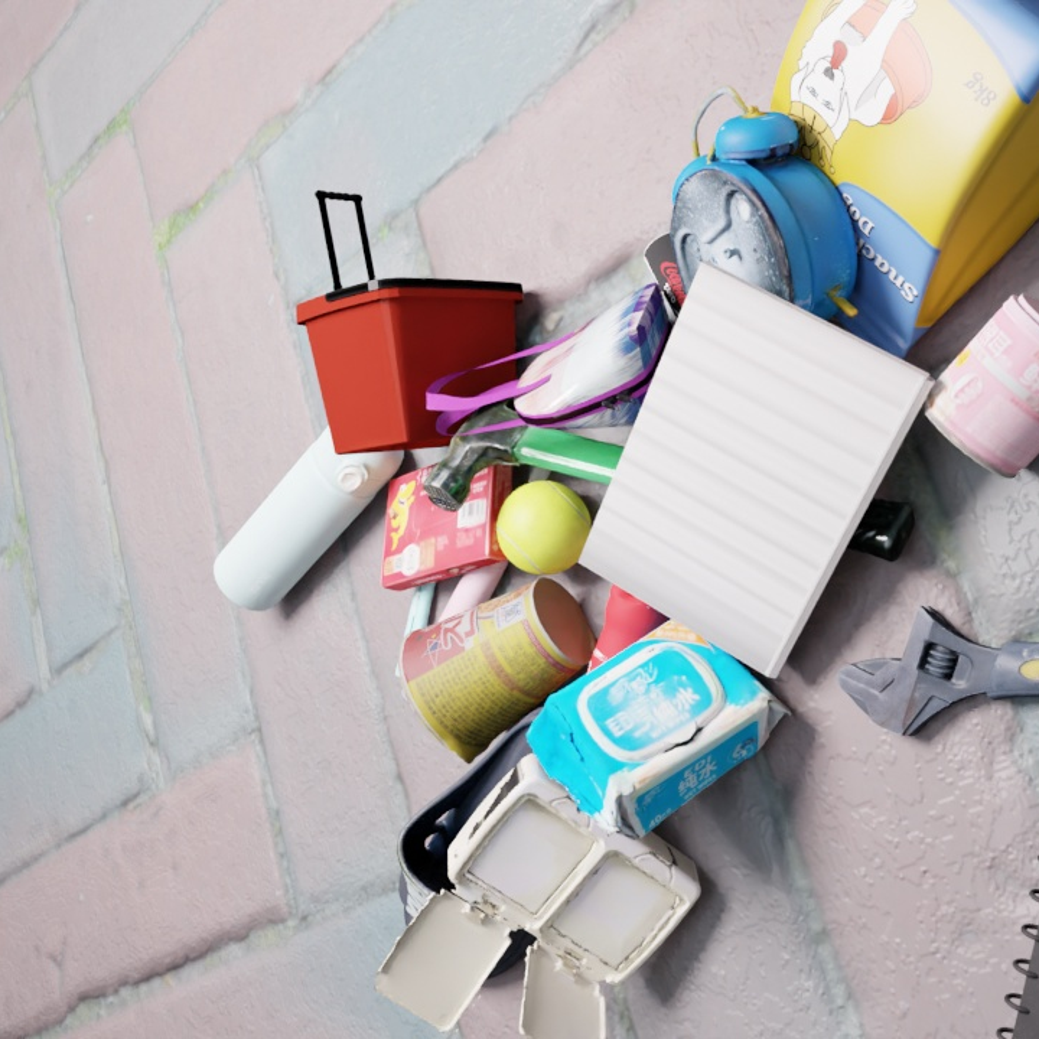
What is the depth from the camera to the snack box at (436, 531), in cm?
99.0
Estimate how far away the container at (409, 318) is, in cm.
96.3
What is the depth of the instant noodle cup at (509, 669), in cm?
92.3
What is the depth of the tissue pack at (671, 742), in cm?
81.1
